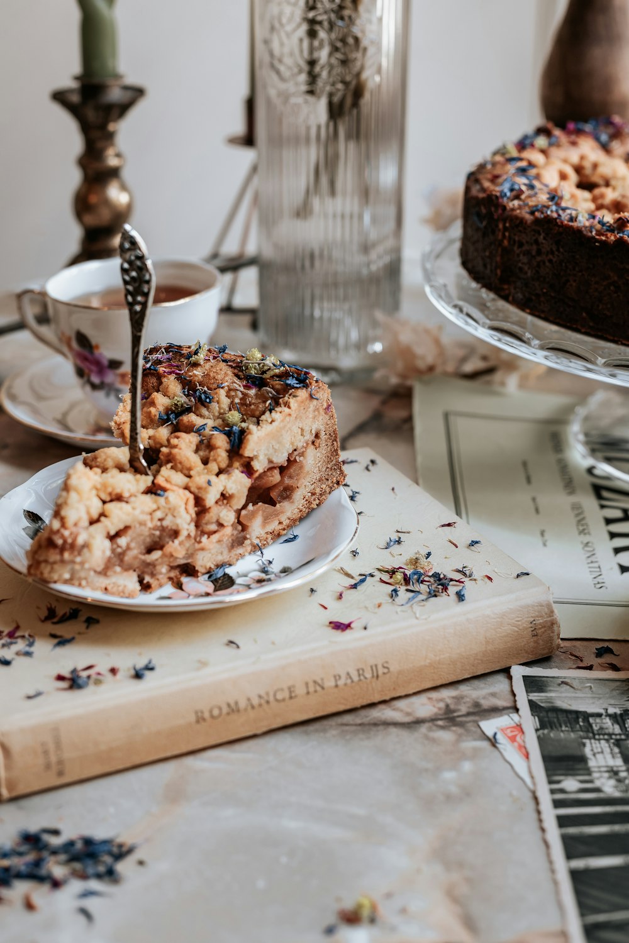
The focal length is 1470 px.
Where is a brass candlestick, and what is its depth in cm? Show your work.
Position in the image: (99, 162)
Edges: (101, 79), (101, 256)
Size in the image = 256 - 79 = 177 px
Actual size ≈ 9.4 cm
Depth = focal length * actual size / size in the image = 1470 * 9.4 / 177 = 78.1 cm
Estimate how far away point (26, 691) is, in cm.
51.0
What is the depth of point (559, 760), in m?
0.518
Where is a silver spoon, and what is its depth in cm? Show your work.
Position in the image: (137, 319)
Edges: (126, 222), (139, 473)
Size in the image = sqrt((139 - 126)^2 + (473 - 222)^2) = 251 px
Actual size ≈ 9.1 cm
Depth = focal length * actual size / size in the image = 1470 * 9.1 / 251 = 53.3 cm
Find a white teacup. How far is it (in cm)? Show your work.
Position in the image: (112, 326)
Edges: (39, 339), (220, 292)
Size in the image = sqrt((220 - 39)^2 + (339 - 292)^2) = 187 px
Actual size ≈ 8.6 cm
Depth = focal length * actual size / size in the image = 1470 * 8.6 / 187 = 67.6 cm
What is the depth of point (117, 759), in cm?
50.9
